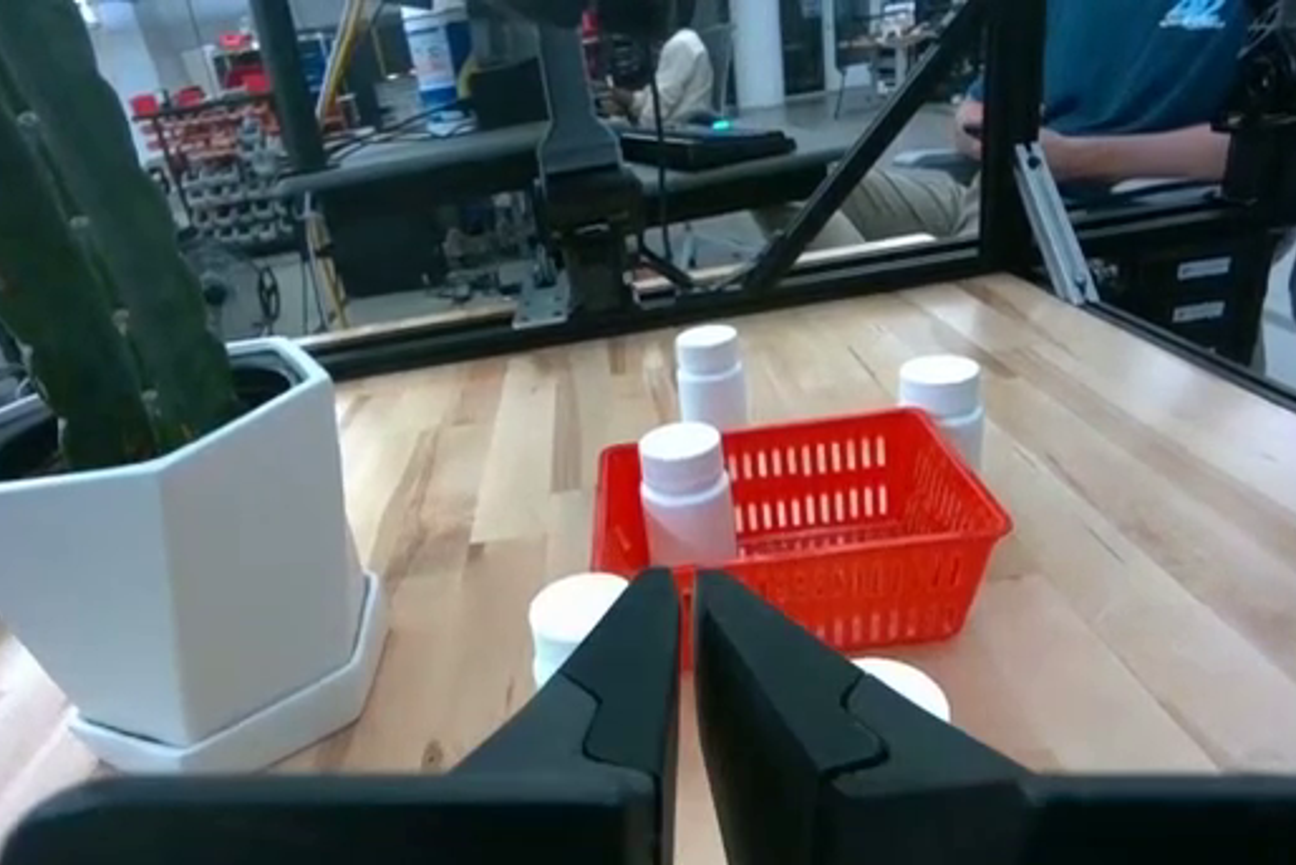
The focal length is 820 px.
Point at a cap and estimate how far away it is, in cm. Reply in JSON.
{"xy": [936, 377], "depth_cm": 39.3}
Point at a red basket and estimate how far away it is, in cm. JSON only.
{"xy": [845, 576], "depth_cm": 31.2}
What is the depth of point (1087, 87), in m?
1.10
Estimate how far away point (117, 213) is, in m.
0.28
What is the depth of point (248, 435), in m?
0.29
